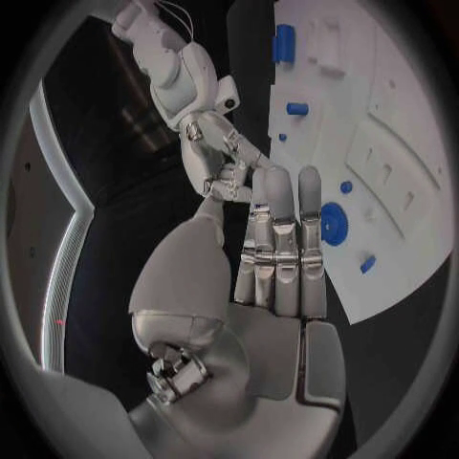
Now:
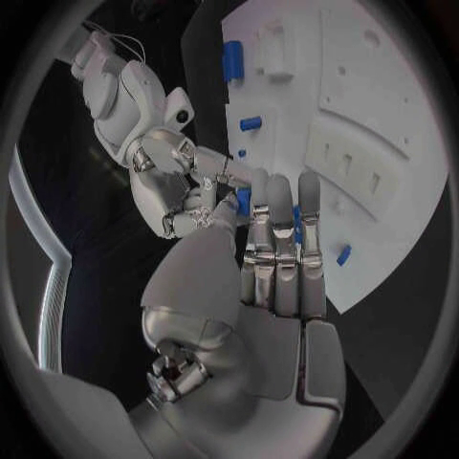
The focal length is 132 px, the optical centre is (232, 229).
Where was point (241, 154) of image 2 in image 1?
[281, 138]
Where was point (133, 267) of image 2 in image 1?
[154, 227]
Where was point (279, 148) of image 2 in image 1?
[322, 141]
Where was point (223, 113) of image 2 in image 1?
[267, 93]
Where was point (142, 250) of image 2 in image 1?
[165, 213]
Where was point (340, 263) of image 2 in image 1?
[363, 271]
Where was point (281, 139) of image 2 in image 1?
[325, 132]
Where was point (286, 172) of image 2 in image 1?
[325, 166]
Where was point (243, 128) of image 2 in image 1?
[289, 111]
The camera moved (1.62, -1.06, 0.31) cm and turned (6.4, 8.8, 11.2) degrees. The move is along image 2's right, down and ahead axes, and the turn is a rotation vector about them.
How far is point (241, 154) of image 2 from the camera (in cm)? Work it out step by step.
Same point in image 1: (281, 138)
Lens distortion: too large to triangulate
Depth ≈ 25.8 cm
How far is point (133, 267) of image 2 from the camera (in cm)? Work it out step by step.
Same point in image 1: (154, 227)
Lens distortion: too large to triangulate
Depth ≈ 81.2 cm
